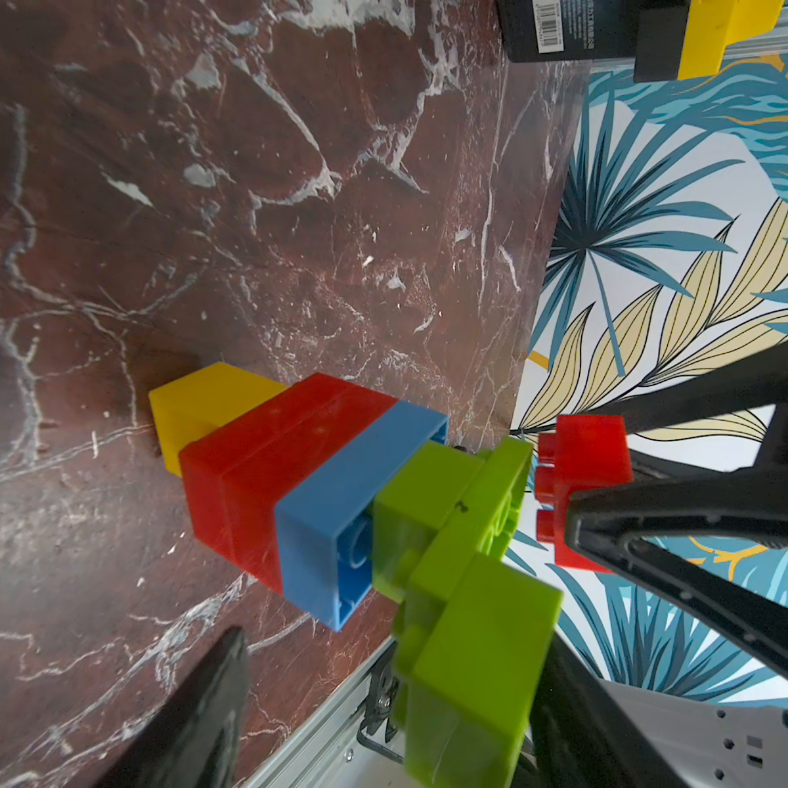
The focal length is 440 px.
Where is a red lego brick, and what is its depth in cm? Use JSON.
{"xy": [253, 461], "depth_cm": 12.7}
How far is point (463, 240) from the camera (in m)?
0.389
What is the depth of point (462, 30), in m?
0.305
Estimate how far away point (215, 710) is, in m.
0.077
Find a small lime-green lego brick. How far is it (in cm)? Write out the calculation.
Pixel: (472, 679)
Endpoints: (417, 659), (534, 692)
Size in pixels = sqrt((534 - 417)^2 + (692 - 659)^2) = 122 px
Actual size ≈ 2.1 cm
Distance = focal length * actual size / size in pixels = 440 * 2.1 / 122 = 7.6 cm
